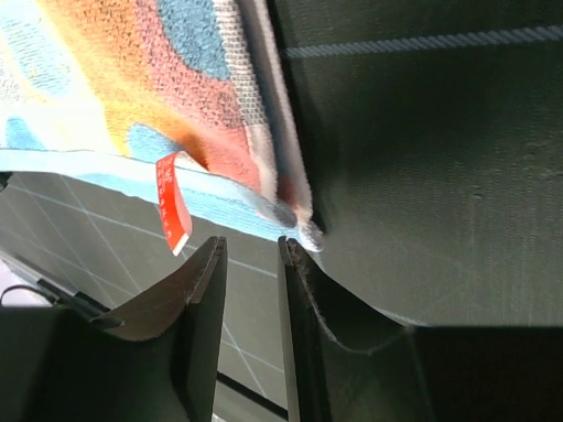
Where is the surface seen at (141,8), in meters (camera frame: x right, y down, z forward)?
(-0.043, -0.062, 0.126)

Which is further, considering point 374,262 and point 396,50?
point 374,262

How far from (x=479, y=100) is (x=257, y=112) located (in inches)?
2.44

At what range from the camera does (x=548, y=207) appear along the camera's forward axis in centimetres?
10.5

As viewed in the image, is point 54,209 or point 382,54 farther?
point 54,209

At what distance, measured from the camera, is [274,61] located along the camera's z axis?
119 millimetres

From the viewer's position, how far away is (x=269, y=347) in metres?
0.274

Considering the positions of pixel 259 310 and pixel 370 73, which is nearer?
pixel 370 73

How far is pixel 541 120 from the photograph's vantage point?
0.304 feet

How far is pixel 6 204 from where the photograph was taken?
0.471 meters

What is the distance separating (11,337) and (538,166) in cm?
10.6

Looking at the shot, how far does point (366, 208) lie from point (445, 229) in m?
0.025

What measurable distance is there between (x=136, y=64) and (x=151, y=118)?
0.024m

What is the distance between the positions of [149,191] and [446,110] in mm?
153

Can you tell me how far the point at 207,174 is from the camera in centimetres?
16.6

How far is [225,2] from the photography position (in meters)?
0.111

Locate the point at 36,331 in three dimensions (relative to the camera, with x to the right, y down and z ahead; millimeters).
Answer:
(-19, 9, 33)

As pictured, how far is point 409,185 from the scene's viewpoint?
12.5cm

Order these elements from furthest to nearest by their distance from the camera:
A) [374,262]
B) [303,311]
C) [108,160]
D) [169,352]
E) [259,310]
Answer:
[259,310], [108,160], [374,262], [303,311], [169,352]

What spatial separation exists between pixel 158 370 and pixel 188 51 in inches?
3.96

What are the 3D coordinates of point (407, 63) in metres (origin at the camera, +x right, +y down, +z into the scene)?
(0.029, -0.035, 0.101)

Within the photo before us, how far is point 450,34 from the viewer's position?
0.091m

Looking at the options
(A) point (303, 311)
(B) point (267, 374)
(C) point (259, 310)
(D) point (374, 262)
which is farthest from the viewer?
(B) point (267, 374)
